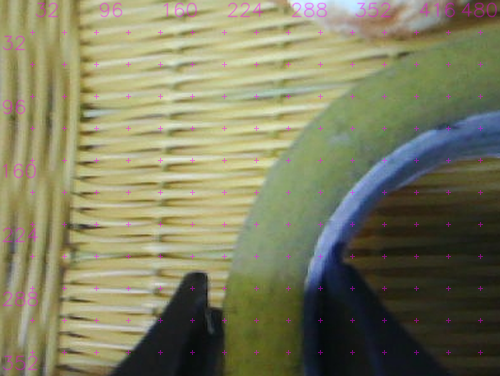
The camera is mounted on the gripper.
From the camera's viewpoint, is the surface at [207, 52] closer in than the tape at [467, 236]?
No.

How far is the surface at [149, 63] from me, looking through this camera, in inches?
7.7 inches.

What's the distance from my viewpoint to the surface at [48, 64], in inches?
7.8 inches.

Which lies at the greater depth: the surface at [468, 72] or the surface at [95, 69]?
The surface at [95, 69].

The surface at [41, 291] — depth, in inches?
7.7 inches.

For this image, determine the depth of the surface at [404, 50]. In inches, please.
6.8 inches.

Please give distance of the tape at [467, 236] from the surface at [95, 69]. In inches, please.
4.9 inches.

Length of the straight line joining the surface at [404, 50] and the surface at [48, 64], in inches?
4.3 inches.

